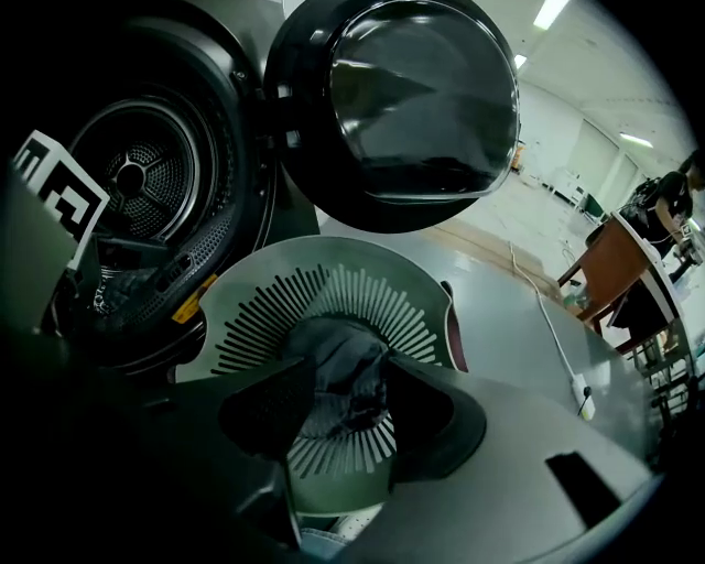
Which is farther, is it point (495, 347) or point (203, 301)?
point (495, 347)

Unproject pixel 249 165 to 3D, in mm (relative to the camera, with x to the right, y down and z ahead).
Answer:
(-154, -170, 197)

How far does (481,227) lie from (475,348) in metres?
1.097

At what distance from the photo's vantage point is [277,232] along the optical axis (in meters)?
0.294

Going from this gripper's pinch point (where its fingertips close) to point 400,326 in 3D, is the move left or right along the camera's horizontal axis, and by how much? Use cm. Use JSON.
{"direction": "right", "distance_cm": 9.8}

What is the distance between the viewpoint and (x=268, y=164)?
21.2 cm

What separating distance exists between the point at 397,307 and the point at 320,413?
0.236 meters

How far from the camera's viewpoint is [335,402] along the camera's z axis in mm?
252

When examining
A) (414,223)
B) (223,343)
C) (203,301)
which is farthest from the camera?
(414,223)

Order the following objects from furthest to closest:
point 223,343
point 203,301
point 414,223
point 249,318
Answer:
point 414,223, point 249,318, point 223,343, point 203,301

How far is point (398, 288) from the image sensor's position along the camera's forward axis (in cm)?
25.7

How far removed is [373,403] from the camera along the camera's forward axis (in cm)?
27.0

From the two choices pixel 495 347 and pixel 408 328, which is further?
pixel 495 347

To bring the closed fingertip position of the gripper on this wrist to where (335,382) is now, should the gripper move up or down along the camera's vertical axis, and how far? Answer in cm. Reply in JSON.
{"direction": "down", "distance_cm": 13.6}

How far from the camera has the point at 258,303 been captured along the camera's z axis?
0.282m

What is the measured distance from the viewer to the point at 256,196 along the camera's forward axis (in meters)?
0.231

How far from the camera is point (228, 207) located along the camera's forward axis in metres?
0.231

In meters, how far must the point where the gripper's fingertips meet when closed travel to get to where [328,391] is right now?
0.218

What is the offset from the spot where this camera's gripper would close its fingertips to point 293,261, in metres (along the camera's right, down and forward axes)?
(-0.092, -0.082, 0.165)

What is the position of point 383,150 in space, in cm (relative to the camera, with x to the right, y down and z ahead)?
(4.1, -16.4, 17.9)

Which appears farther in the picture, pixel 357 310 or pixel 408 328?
pixel 357 310

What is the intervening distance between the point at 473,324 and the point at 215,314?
0.610 meters

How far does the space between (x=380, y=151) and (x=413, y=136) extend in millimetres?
60

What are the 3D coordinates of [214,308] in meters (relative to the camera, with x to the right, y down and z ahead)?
(-0.209, 0.046, 0.207)

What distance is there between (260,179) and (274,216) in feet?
0.230

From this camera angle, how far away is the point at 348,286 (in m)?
0.331

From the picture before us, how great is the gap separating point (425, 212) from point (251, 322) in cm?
42.0
